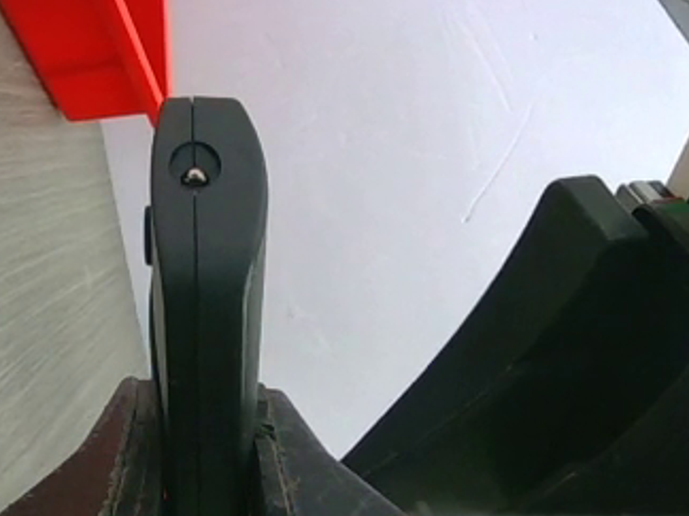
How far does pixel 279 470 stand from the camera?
9.7 cm

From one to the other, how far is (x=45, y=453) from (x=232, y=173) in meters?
0.412

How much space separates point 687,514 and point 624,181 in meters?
0.676

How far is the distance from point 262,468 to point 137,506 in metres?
0.018

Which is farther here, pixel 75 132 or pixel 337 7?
pixel 337 7

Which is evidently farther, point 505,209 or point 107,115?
point 505,209

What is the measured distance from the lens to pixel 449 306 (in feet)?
2.611

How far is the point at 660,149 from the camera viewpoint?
2.554 feet

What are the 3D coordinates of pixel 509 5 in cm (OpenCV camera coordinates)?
(14.0, -21.8, 76.0)

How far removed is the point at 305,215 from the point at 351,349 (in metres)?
0.135

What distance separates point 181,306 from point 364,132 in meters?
0.687

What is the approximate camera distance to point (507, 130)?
30.48 inches

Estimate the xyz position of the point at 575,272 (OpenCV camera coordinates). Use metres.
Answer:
(0.044, 0.003, 0.168)

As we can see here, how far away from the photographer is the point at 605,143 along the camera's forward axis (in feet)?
2.550

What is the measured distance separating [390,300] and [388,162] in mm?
128

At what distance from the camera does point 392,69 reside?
2.508 ft

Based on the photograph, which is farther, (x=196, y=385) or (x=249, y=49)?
(x=249, y=49)

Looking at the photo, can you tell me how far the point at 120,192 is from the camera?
0.726 meters

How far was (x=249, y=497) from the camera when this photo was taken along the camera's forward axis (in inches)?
4.23

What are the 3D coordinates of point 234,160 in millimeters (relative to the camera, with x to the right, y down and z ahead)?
(-13, -11, 97)

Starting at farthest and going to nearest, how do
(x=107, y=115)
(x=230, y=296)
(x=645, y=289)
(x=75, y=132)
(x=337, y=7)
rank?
(x=337, y=7), (x=75, y=132), (x=107, y=115), (x=645, y=289), (x=230, y=296)

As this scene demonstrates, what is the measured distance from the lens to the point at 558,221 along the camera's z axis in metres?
0.173

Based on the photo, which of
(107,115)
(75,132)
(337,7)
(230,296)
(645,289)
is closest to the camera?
(230,296)
